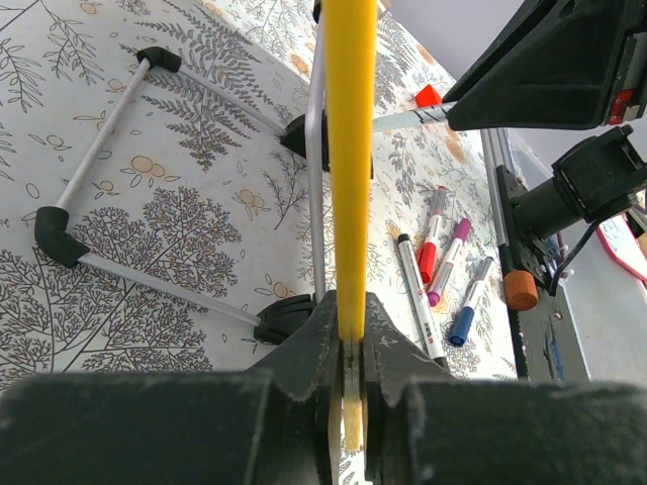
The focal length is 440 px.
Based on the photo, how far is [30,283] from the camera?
16.8cm

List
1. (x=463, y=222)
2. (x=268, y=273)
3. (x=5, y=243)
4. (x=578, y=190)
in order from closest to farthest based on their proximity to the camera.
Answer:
(x=5, y=243) < (x=268, y=273) < (x=463, y=222) < (x=578, y=190)

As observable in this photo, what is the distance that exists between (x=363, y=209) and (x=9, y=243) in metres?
0.16

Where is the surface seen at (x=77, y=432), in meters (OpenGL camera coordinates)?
(-0.018, -0.014, -0.033)

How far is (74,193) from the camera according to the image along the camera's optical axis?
0.20 meters

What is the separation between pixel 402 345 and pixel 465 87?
20.0 cm

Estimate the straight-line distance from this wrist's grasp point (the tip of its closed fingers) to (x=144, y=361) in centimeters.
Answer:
9.1

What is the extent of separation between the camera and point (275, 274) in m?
0.25

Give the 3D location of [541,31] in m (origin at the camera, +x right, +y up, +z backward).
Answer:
(0.108, 0.105, -0.207)

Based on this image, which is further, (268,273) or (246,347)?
(268,273)

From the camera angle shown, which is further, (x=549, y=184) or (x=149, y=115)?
(x=549, y=184)

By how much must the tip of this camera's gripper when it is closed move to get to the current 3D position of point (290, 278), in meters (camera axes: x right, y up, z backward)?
(-0.028, 0.000, -0.103)

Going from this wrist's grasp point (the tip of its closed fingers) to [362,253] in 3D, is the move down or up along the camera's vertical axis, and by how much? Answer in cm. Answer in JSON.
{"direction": "up", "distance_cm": 1.8}

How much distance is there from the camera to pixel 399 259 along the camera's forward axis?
1.092 ft

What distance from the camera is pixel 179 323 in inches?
7.72

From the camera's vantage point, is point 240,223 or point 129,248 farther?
point 240,223

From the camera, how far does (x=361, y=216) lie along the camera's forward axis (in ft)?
0.23

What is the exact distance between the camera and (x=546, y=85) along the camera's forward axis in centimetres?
22.3

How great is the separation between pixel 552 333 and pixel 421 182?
0.21m

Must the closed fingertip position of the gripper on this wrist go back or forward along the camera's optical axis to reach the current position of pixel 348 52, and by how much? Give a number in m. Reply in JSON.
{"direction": "back", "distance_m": 0.099}

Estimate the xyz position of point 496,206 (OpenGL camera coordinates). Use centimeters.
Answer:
(21.8, 4.5, -52.9)

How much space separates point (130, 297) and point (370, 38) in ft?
0.56

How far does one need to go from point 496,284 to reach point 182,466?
43.1cm

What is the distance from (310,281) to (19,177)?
0.15m

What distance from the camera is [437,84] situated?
2.068ft

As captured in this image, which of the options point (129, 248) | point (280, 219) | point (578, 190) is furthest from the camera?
point (578, 190)

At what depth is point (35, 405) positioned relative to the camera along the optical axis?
3.5 cm
